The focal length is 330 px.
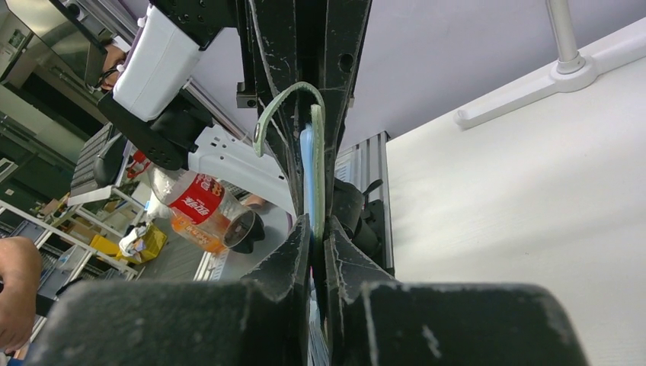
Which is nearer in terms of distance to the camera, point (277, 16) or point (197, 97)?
point (277, 16)

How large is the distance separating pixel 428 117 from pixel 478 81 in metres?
0.121

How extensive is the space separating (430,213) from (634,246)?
24.7cm

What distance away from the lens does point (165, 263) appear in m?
3.085

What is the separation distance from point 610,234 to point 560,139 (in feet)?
0.542

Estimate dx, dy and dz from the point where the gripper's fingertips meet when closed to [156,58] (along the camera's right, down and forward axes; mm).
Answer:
(-159, -139, 168)

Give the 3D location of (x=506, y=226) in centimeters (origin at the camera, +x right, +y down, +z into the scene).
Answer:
(25.1, 5.8, 44.2)

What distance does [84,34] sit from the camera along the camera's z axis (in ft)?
1.702

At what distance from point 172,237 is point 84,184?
293.6 cm

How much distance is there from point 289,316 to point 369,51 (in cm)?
66.6

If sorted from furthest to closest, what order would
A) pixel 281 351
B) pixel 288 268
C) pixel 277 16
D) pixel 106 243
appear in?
pixel 106 243 → pixel 277 16 → pixel 288 268 → pixel 281 351

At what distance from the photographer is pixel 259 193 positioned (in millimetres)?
463

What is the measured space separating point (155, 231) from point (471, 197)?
11.463ft

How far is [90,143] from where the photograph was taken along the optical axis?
781 mm

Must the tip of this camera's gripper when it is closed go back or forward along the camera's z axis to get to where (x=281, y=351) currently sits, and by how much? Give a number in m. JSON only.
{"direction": "back", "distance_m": 0.100}

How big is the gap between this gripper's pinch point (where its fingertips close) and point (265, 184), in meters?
0.313

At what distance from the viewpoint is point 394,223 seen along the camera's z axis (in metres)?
0.572

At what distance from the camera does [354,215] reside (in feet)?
1.596

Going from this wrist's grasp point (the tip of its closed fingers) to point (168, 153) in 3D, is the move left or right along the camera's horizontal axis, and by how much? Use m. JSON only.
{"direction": "left", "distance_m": 0.194}

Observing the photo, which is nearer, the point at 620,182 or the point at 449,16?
the point at 620,182

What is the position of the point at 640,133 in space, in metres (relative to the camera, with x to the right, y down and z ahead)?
(0.400, -0.064, 0.411)

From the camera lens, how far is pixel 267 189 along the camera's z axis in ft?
1.498

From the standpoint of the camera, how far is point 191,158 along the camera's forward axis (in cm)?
43.3

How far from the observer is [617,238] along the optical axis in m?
0.356

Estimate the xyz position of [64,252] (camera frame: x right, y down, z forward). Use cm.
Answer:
(-248.9, 65.7, 316.0)

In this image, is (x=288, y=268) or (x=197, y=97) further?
(x=197, y=97)

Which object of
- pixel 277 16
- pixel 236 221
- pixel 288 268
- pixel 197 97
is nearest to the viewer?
pixel 288 268
